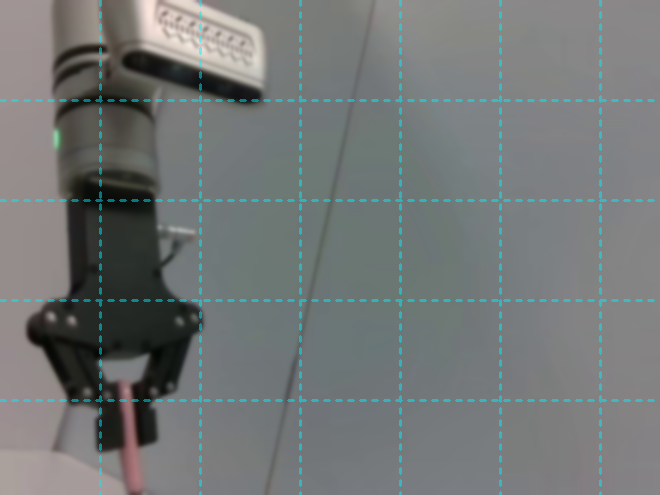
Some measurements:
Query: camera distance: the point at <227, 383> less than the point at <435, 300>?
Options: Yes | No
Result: No
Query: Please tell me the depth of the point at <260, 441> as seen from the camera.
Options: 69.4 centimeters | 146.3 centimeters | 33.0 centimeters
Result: 69.4 centimeters
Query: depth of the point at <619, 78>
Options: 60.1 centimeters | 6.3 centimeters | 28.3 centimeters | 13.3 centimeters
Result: 60.1 centimeters
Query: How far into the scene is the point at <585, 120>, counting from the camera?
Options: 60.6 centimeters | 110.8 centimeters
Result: 60.6 centimeters
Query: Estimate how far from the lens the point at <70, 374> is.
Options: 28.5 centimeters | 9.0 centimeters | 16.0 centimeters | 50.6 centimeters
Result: 28.5 centimeters
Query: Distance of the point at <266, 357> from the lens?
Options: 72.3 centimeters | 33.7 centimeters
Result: 72.3 centimeters
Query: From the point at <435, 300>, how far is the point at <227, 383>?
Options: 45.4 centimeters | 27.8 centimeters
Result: 27.8 centimeters
